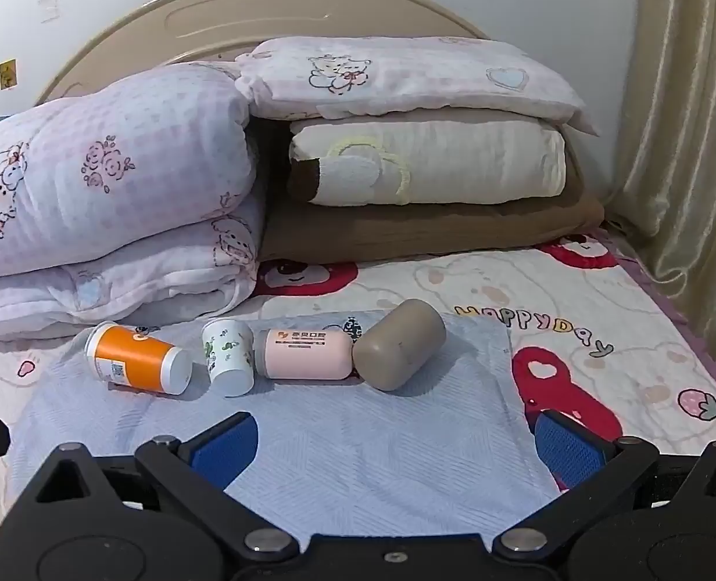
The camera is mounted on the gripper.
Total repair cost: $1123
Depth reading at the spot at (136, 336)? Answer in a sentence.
The spot at (136, 336) sits 51.9 centimeters from the camera.
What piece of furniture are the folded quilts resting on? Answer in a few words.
On a bed
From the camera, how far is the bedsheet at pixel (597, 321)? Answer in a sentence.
From the viewpoint of this photo, the bedsheet at pixel (597, 321) is 64.0 centimeters away.
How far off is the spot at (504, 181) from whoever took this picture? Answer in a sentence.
The spot at (504, 181) is at a depth of 71.1 centimeters.
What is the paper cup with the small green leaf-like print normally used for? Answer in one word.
Drinking
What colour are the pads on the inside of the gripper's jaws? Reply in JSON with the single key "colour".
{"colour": "blue"}
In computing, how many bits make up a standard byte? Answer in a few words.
Eight bits
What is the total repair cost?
The total repair cost is $1123.
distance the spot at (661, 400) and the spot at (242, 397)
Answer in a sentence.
The actual distance between the spot at (661, 400) and the spot at (242, 397) is close to 58.2 centimeters.
